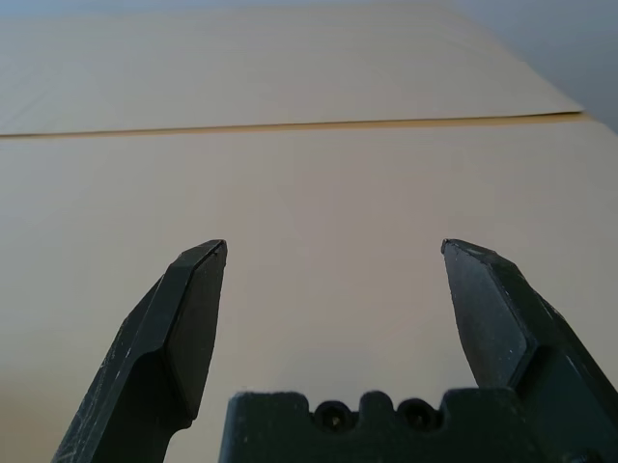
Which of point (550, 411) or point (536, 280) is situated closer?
point (550, 411)

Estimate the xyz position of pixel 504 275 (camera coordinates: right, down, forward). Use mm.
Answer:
(49, 11, 92)

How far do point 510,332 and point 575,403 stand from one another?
0.056ft

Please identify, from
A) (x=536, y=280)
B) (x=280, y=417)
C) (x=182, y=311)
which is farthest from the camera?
(x=536, y=280)

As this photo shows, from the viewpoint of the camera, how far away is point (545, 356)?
7.6cm

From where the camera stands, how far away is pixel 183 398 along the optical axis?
0.278 feet

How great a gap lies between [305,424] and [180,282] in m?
0.049

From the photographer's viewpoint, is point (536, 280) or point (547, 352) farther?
point (536, 280)

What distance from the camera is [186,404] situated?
0.282ft

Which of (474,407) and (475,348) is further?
(475,348)

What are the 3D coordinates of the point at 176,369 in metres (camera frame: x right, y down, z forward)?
(-0.027, 0.030, 0.081)

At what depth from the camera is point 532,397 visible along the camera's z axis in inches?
3.18

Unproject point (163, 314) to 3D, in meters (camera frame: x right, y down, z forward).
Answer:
(-0.031, 0.019, 0.083)

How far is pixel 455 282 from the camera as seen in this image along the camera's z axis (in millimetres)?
111

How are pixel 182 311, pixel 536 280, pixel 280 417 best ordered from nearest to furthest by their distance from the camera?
pixel 280 417 → pixel 182 311 → pixel 536 280

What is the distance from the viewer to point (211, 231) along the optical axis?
0.914 ft

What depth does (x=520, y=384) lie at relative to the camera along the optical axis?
0.081m

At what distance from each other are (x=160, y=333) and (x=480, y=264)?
0.078 metres

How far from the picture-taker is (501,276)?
92 millimetres

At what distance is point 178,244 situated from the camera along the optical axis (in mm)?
271

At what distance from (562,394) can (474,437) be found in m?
0.031

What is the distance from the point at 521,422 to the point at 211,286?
0.078 m
